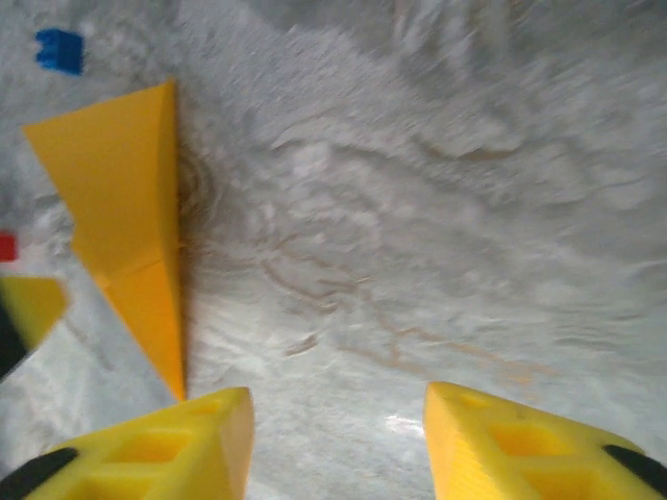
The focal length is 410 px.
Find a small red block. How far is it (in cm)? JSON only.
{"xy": [7, 240], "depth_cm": 46.9}
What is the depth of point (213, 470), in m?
0.07
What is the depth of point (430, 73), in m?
0.16
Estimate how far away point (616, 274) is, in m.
0.12
